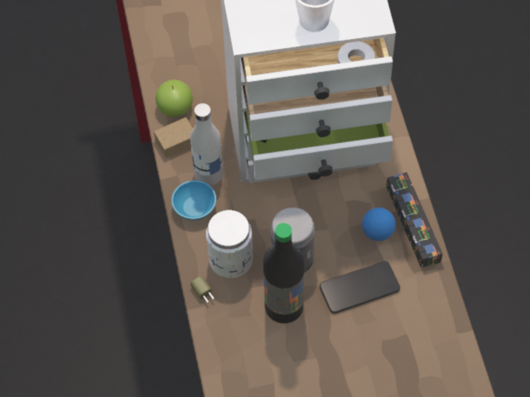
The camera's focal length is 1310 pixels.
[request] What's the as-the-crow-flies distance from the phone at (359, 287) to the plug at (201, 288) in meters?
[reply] 0.31
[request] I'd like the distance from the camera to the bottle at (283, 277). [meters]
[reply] 2.38
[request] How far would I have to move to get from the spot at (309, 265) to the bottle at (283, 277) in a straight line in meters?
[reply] 0.21
